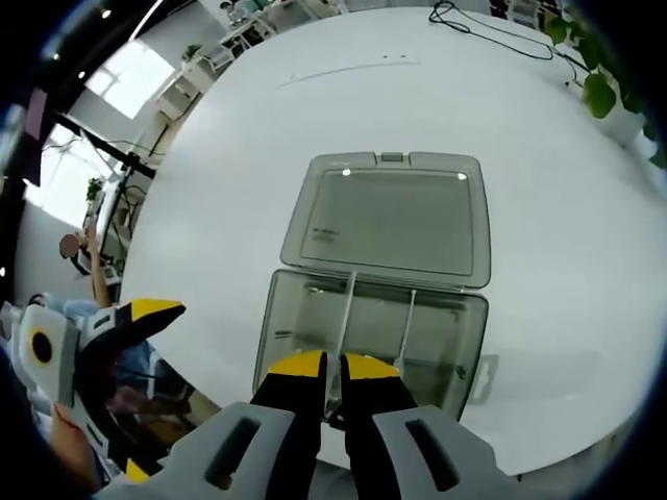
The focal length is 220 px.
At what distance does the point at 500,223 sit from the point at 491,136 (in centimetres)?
11.1

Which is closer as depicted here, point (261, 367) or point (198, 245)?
point (261, 367)

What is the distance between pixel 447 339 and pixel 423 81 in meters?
0.332

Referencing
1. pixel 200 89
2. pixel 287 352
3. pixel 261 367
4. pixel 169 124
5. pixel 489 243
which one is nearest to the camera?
pixel 489 243

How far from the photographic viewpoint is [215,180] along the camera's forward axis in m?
0.318

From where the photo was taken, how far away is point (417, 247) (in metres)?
0.156

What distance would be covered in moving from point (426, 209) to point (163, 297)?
0.418m

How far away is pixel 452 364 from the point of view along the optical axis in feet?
0.471

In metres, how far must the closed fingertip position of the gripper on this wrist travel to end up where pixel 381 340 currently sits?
0.058

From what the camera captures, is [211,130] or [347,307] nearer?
[347,307]

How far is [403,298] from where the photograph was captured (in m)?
0.172

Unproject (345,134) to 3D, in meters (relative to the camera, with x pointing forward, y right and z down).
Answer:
(0.243, 0.014, -0.148)

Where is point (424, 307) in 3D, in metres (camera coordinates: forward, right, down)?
(0.165, 0.073, 0.043)

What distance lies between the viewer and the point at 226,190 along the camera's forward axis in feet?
0.976

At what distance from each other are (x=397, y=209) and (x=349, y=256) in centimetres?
5.5

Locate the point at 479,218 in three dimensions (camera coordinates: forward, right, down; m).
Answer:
(0.140, 0.111, -0.028)

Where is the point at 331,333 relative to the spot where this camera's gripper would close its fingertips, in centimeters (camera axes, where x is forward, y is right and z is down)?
(6.1, -0.6, 0.8)

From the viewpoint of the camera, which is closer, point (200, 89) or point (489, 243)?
point (489, 243)

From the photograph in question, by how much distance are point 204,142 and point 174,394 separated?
1069mm

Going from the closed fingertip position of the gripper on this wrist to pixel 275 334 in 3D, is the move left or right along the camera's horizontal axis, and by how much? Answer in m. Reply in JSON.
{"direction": "left", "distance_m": 0.053}

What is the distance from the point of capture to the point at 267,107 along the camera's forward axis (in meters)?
0.332

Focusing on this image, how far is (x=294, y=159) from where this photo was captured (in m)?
0.260

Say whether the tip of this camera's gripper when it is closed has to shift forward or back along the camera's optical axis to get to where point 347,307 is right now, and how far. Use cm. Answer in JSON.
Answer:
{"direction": "forward", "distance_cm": 6.2}

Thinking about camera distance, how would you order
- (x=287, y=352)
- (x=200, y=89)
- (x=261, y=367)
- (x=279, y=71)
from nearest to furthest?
(x=261, y=367) < (x=287, y=352) < (x=279, y=71) < (x=200, y=89)

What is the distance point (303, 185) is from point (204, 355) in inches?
9.74

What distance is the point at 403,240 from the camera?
0.531 feet

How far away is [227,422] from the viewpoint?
4.6 centimetres
